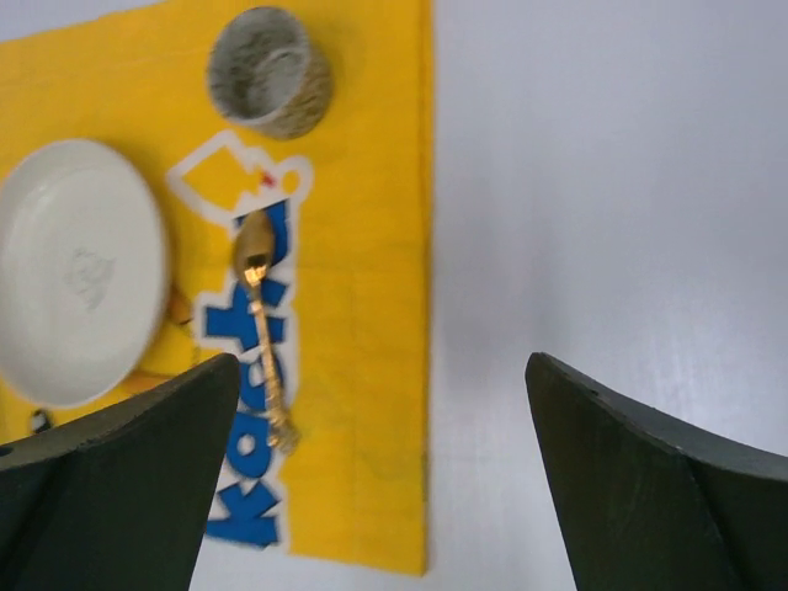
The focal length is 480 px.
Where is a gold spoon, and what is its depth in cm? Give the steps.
Pixel: (253, 251)
Opposite edges: (249, 214), (277, 449)
Apparent span = √((277 - 249)² + (449 - 214)²) = 237 px
Actual span ≈ 15.7 cm
Distance from the camera = focal length · actual span / apparent span = 480 · 15.7 / 237 = 31.8 cm
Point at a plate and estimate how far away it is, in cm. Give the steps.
Pixel: (83, 243)
Opposite edges: (84, 139), (84, 403)
Apparent span = 403 - 139 = 264 px
Actual span ≈ 19.2 cm
Distance from the camera = focal length · actual span / apparent span = 480 · 19.2 / 264 = 34.9 cm
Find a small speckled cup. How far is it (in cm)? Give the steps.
Pixel: (269, 76)
Opposite edges: (213, 47), (330, 95)
Apparent span = √((330 - 213)² + (95 - 47)²) = 126 px
Actual span ≈ 7.7 cm
Distance from the camera = focal length · actual span / apparent span = 480 · 7.7 / 126 = 29.3 cm
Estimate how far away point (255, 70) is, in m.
0.320
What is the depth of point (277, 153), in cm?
32.1
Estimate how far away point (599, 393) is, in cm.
11.0
